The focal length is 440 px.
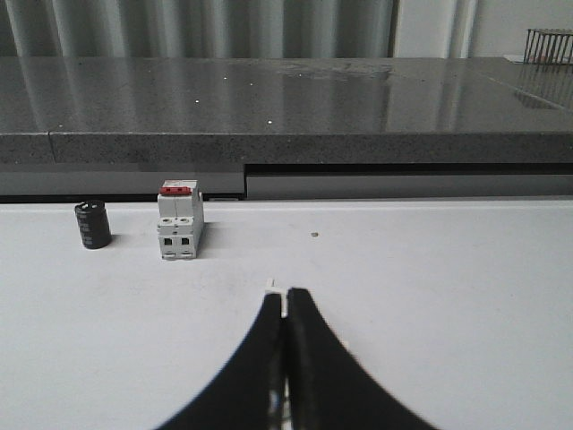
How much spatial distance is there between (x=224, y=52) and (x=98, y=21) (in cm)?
29.9

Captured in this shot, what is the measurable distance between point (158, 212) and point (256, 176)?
0.436 feet

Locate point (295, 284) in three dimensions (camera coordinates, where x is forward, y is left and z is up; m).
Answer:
(0.427, -0.011, -0.077)

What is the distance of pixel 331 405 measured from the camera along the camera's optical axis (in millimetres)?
66

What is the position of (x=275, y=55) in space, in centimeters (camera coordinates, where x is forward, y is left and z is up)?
(108.5, 2.0, 36.4)

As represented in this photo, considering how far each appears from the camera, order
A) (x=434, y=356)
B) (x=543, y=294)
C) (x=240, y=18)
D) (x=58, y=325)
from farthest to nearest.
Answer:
(x=240, y=18) → (x=543, y=294) → (x=58, y=325) → (x=434, y=356)

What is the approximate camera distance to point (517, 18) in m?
1.112

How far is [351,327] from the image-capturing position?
0.375 meters

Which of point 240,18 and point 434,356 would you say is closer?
point 434,356

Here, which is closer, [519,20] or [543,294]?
[543,294]

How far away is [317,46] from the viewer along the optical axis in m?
1.080

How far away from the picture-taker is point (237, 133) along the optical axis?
1.750ft

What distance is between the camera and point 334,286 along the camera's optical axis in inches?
16.77

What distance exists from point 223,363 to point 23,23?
1037 millimetres

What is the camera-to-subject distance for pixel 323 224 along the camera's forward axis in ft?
1.753

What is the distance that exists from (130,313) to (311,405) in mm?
355

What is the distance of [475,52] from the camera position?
1137mm

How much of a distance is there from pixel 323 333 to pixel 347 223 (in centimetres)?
45.3

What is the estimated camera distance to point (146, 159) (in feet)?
1.756

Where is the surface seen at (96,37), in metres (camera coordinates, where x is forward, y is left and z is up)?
(1.065, 0.449, 0.401)

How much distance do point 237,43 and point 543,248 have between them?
2.731 ft

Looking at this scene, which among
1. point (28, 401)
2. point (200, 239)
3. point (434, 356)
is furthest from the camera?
point (200, 239)
